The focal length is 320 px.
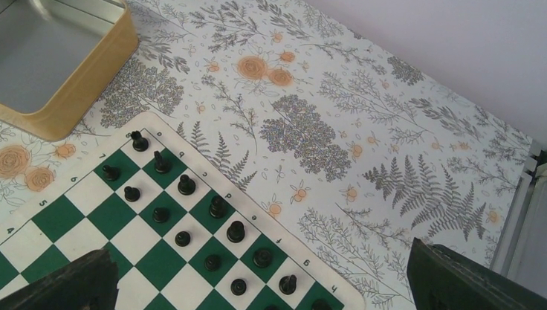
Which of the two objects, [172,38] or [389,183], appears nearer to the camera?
[389,183]

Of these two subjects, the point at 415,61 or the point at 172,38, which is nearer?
the point at 172,38

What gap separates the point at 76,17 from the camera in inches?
16.82

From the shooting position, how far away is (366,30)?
0.49 meters

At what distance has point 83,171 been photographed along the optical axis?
0.34 metres

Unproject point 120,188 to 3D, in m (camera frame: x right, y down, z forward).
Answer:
(-0.167, 0.037, 0.342)

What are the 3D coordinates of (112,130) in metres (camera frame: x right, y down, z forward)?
(-0.190, -0.029, 0.369)

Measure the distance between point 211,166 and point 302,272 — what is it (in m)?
0.15

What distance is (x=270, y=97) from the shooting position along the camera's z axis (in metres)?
0.42

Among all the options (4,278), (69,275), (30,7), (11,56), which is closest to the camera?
(69,275)

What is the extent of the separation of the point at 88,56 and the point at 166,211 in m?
0.19

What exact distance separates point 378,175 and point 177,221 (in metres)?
0.24

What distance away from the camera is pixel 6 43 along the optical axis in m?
0.40

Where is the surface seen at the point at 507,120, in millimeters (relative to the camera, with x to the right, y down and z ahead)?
(340, -50, 469)

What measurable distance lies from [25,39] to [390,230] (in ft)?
1.70

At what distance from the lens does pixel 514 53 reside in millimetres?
399

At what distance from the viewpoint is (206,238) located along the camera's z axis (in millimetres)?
335

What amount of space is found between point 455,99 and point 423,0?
5.78 inches

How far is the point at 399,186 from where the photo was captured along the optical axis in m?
0.40

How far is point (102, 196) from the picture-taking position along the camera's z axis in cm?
33.6

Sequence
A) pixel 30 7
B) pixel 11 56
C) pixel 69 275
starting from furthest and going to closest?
pixel 30 7 → pixel 11 56 → pixel 69 275

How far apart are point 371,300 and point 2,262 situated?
369 millimetres

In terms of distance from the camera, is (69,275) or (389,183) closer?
(69,275)
